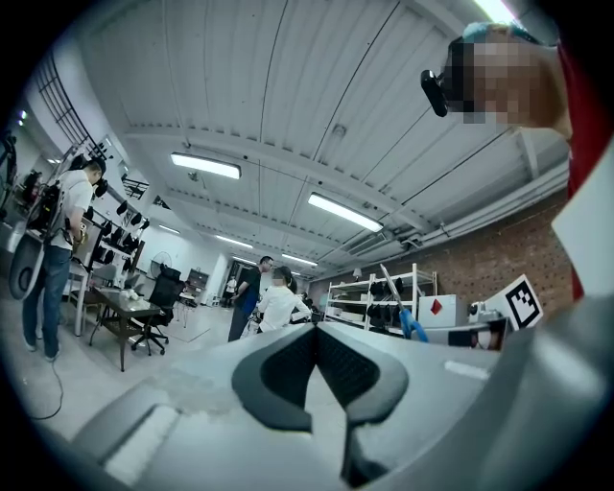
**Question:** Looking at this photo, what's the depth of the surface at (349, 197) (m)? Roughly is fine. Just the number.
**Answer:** 2.10

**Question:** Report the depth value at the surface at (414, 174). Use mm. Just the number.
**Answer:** 1432

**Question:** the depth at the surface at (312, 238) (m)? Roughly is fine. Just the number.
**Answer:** 3.39

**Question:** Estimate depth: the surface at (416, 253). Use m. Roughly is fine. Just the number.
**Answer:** 2.40

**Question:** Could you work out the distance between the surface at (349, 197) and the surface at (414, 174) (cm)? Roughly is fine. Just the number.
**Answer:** 97

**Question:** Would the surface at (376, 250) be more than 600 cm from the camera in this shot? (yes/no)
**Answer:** no

